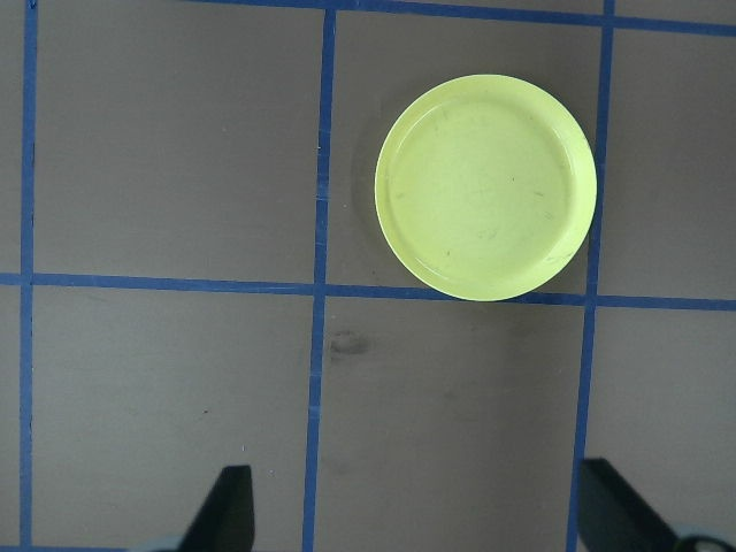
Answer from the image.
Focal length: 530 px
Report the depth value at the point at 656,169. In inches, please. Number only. 18.1
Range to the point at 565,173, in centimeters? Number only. 45.0
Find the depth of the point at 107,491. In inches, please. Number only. 18.0
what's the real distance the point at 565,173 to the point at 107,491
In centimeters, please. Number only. 47.8
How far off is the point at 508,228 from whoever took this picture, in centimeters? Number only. 45.3
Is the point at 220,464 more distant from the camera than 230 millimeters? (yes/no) yes
